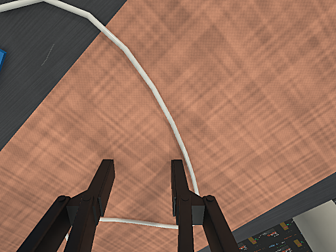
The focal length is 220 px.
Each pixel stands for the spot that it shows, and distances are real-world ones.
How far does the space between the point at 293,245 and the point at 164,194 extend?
1.704 meters

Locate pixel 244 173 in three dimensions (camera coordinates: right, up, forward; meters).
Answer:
(0.065, -0.040, 0.189)

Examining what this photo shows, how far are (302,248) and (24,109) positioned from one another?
1.882m

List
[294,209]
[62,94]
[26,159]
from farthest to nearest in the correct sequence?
[294,209] > [26,159] > [62,94]

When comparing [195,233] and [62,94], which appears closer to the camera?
[62,94]

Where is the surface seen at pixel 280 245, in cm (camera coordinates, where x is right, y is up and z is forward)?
(74.5, -79.3, 148.6)

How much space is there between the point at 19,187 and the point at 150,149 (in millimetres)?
119

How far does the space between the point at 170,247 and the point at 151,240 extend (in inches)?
0.89

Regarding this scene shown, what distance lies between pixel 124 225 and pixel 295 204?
6.41 inches

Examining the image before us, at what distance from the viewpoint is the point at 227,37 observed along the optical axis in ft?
0.451

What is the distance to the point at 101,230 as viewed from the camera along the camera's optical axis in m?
0.220

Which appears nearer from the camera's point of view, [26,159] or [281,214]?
[26,159]

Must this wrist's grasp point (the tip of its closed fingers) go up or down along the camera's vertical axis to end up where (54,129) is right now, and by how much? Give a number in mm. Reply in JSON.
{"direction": "up", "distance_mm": 31}

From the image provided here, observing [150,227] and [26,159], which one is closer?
[26,159]

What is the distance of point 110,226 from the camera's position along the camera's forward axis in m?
0.217

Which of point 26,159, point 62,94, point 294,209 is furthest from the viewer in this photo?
point 294,209

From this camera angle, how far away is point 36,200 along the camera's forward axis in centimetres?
19.9

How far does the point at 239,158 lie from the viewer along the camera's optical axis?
181 millimetres

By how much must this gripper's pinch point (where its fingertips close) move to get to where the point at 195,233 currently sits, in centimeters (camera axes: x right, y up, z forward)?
(4.8, -7.4, 4.6)

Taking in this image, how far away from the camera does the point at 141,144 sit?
0.173m

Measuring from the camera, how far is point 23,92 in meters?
0.152

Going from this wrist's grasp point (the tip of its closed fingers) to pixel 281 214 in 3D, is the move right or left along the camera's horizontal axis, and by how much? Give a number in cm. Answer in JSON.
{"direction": "right", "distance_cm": 12.8}

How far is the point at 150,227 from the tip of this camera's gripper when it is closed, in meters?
0.077

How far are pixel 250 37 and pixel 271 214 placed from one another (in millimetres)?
166

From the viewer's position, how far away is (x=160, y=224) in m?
0.214

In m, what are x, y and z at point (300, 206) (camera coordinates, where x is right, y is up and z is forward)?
(0.124, -0.075, 0.210)

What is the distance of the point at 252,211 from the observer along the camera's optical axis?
211 millimetres
